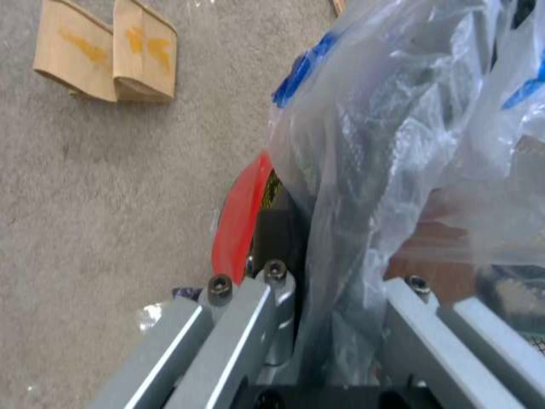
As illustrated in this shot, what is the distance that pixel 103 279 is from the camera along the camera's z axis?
352mm

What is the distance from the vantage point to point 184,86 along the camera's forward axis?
0.392m

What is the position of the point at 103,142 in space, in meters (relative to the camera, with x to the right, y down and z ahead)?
(-0.225, -0.059, 0.365)

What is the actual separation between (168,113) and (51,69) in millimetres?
130

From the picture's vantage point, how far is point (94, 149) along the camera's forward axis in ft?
1.190

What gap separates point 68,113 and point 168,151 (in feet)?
0.429

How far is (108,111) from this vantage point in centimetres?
37.0

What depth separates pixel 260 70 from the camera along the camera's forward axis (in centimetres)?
41.6

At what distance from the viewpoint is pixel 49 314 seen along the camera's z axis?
33.7 cm

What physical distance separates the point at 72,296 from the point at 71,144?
14.7 centimetres

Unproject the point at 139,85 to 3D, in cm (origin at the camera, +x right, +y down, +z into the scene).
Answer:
(-15.8, -10.4, 32.7)

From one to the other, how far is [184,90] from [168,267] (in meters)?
0.187

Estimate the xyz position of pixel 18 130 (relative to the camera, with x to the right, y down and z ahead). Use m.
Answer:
(-0.321, -0.068, 0.347)

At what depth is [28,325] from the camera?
332 mm

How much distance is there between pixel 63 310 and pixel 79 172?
0.430ft

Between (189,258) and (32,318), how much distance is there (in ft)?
0.627

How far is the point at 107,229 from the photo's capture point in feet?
1.175

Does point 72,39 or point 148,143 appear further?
point 148,143

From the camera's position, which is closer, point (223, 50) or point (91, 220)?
point (91, 220)

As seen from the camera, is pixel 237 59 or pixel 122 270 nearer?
pixel 122 270

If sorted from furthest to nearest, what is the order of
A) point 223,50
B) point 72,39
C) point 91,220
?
1. point 223,50
2. point 91,220
3. point 72,39

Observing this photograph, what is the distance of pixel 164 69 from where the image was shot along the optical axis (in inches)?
14.09

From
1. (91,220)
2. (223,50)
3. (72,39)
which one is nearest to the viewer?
(72,39)
